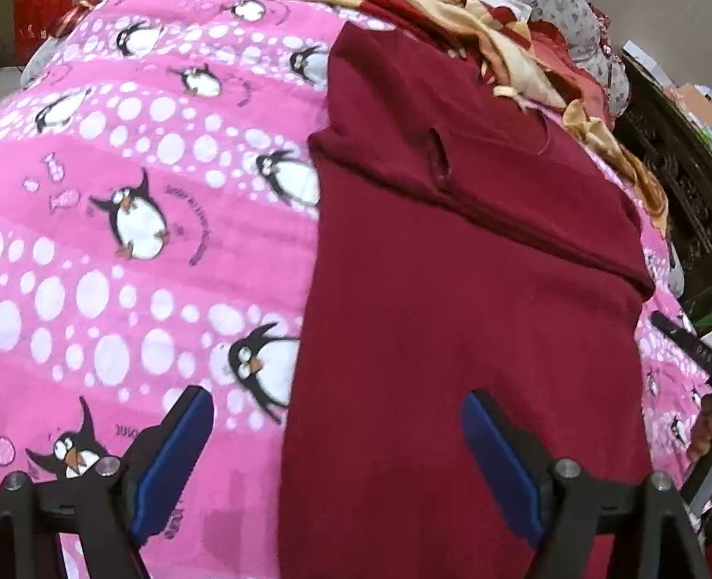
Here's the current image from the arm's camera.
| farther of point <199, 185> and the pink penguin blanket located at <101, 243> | point <199, 185> |
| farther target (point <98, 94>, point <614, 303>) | point <614, 303> |
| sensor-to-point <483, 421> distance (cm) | 9.7 |
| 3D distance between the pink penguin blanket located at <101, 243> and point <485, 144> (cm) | 32.3 |
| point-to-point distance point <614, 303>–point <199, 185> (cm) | 39.2 |
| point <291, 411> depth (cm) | 16.8 |
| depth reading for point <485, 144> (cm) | 31.3 |
